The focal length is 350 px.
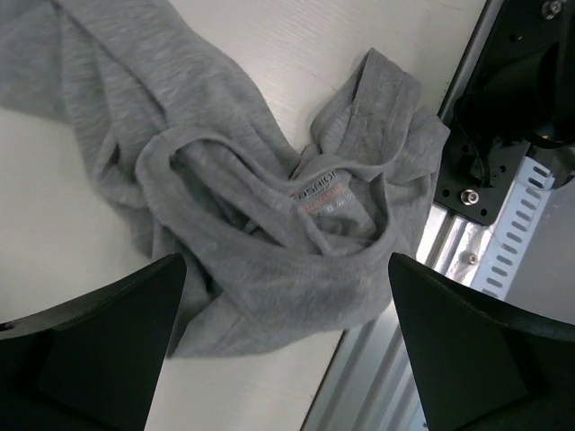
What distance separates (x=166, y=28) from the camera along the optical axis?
0.638ft

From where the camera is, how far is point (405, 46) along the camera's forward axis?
11.12 inches

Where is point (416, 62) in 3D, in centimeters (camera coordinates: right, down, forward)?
(10.4, -13.0, 28.5)

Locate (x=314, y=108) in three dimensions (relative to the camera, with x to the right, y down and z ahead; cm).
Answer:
(1.9, -8.7, 27.3)

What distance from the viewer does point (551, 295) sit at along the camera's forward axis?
1.074 ft

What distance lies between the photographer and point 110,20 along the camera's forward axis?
18.8 cm

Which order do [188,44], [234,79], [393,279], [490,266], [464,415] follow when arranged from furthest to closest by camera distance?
[490,266], [234,79], [188,44], [393,279], [464,415]

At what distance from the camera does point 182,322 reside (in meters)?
0.25

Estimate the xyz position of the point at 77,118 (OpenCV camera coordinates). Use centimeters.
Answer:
(-13.0, -6.3, 21.3)

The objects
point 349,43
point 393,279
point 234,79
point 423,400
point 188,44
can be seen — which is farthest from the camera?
point 349,43

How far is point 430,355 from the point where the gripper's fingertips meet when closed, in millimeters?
66

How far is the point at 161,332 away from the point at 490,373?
0.334 feet

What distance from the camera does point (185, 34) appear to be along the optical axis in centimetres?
19.8

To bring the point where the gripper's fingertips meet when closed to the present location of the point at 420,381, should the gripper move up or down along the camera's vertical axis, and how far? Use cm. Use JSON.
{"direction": "down", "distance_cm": 3.6}

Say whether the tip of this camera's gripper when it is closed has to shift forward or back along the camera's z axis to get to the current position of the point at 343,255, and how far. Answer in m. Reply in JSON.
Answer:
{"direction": "forward", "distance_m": 0.060}

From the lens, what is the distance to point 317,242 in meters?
0.21

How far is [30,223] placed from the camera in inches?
9.52

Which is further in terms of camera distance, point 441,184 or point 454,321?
point 441,184

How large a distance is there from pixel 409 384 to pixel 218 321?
0.598ft

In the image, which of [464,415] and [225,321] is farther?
[225,321]

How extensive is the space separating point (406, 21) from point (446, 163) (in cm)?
11.9

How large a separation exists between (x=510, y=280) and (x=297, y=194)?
230mm

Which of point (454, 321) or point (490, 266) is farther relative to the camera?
point (490, 266)

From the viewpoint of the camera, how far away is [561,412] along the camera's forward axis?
6.0 cm

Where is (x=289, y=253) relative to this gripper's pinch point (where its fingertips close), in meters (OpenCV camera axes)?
(0.002, 0.003, 0.067)
